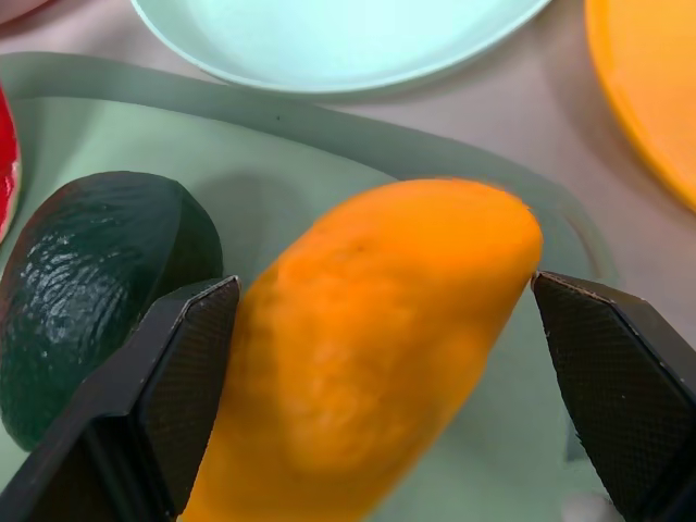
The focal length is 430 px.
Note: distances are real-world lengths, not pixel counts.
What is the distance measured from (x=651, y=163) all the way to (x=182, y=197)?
14.4 centimetres

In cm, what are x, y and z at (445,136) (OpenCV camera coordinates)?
(3.8, -4.6, 15.9)

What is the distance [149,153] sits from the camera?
17.4 cm

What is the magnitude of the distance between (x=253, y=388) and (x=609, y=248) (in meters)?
0.122

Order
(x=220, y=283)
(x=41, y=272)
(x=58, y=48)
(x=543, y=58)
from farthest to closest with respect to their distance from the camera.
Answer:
(x=58, y=48) → (x=543, y=58) → (x=41, y=272) → (x=220, y=283)

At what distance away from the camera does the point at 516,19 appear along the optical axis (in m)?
0.147

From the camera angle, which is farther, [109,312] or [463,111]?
[463,111]

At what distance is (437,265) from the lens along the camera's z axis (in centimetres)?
8.4

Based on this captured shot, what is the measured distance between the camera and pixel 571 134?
0.151m

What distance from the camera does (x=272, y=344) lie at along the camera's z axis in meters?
0.084

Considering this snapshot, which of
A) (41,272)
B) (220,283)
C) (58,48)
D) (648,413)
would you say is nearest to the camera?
(648,413)

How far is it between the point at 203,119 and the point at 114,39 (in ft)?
0.222

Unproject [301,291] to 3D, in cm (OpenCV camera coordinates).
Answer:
(-0.8, 0.6, 8.5)

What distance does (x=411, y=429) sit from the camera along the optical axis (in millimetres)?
83

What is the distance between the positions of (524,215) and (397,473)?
0.202 ft

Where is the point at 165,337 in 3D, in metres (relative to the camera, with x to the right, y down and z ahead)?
(-0.028, 0.012, 0.067)

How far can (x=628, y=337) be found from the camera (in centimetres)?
6.8

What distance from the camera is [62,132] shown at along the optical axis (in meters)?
0.183

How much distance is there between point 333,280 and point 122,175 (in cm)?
8.0

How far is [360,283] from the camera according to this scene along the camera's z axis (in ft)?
0.270

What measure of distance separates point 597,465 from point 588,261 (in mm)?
80

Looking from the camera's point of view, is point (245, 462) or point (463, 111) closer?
point (245, 462)

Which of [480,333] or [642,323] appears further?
[480,333]
